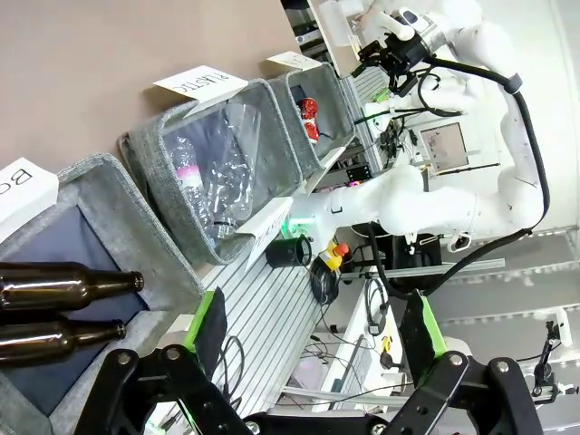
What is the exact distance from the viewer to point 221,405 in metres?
0.076

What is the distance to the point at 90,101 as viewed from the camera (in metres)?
0.378

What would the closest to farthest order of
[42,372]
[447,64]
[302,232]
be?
[42,372] < [447,64] < [302,232]

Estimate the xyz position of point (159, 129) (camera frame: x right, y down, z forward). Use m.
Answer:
(-0.173, -0.132, 0.374)

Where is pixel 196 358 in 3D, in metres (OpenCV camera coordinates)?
(-0.032, 0.039, 0.095)

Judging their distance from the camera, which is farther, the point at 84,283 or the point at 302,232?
the point at 302,232

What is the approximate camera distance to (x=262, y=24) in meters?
0.806

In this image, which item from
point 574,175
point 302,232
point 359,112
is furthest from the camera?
point 574,175

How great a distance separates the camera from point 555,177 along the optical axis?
287.8 centimetres

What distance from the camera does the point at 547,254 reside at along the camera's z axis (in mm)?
3085

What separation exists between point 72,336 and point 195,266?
21.3cm

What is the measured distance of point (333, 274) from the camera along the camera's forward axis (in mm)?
1244

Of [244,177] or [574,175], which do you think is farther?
[574,175]

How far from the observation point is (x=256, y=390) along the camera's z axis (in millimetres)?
806

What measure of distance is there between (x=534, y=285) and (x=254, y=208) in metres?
3.577

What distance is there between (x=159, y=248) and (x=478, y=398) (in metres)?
0.368

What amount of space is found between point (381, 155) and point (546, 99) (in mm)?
2164

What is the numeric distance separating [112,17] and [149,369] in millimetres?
579

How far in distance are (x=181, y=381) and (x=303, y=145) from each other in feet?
2.206

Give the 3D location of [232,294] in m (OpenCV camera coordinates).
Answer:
(-0.160, 0.151, 0.798)

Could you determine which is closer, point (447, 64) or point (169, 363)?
point (169, 363)

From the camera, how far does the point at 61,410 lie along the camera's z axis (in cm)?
27.2

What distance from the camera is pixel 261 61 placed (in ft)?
2.547
